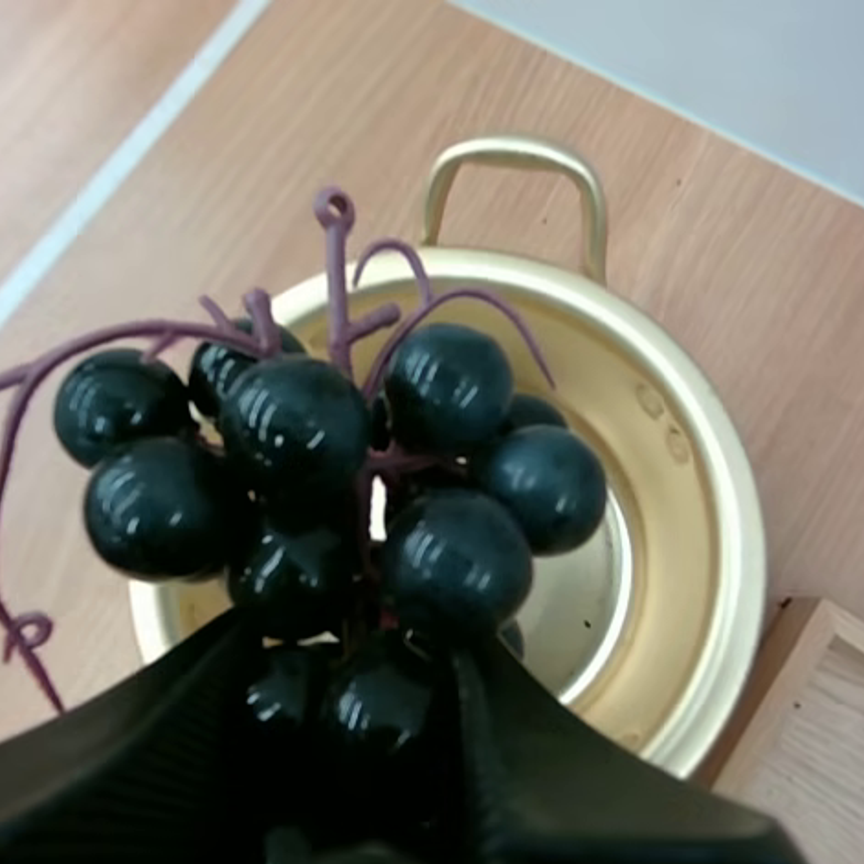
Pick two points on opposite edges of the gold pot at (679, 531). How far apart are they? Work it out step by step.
Physical size ~ 16.4 cm
Edge pixels: (526, 139), (692, 769)
Size in pixels = sqrt((692 - 526)**2 + (769 - 139)**2) = 652 px
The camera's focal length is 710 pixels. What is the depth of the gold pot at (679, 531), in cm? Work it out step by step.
Depth = focal length * physical size / size in pixels = 710 * 16.4 / 652 = 17.9 cm
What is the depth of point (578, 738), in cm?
7.3
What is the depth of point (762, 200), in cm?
27.9
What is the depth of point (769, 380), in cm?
26.1
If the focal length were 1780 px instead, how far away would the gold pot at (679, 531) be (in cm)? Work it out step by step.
Depth = focal length * physical size / size in pixels = 1780 * 16.4 / 652 = 44.8 cm
